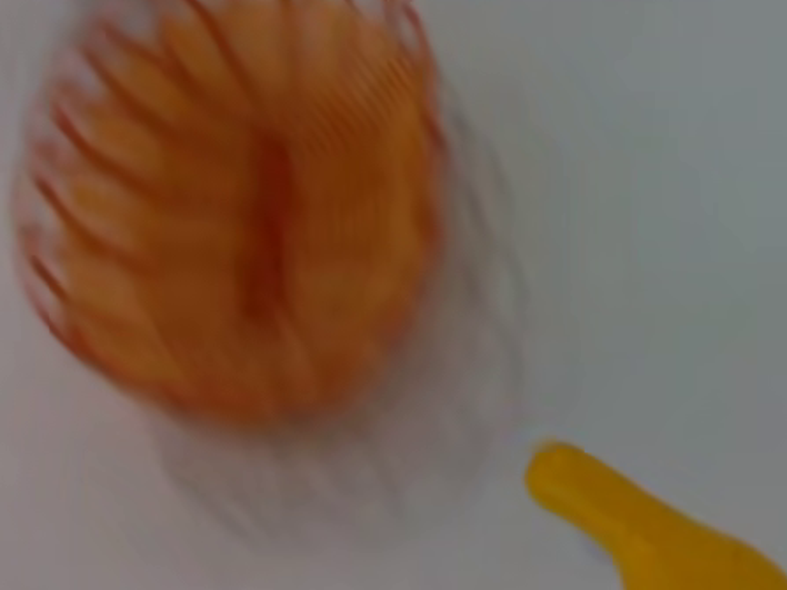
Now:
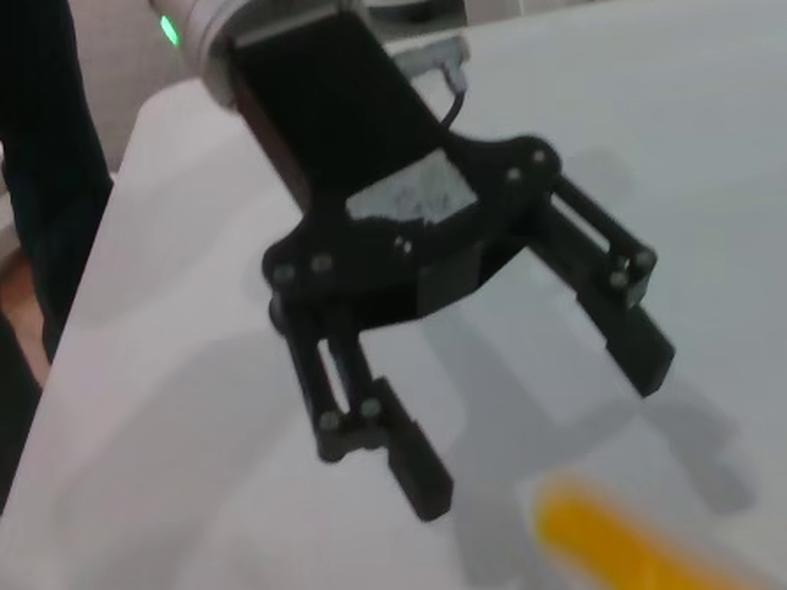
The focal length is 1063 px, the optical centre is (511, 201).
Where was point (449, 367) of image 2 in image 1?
out of view
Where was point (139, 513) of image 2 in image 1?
out of view
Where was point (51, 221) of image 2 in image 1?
out of view
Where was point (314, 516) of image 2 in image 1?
out of view
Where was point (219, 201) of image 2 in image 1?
out of view
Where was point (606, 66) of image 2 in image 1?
out of view
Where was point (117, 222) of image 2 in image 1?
out of view
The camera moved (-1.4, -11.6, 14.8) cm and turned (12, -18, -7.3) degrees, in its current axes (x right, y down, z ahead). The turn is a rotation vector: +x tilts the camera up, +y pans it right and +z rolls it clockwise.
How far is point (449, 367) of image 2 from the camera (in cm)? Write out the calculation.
In image 1: out of view, so can't triangulate
Estimated depth ≈ 43.1 cm
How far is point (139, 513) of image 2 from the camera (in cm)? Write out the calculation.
In image 1: out of view, so can't triangulate
Estimated depth ≈ 39.3 cm
